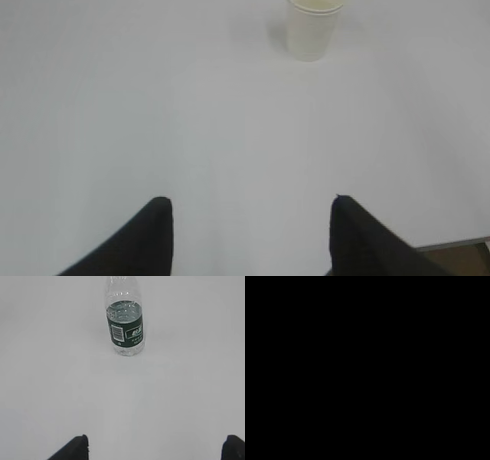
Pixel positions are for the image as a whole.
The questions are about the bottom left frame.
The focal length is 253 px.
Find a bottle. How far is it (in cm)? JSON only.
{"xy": [124, 317], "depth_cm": 40.3}
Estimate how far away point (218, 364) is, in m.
0.463
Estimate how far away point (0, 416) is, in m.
0.385
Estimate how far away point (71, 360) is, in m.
0.459
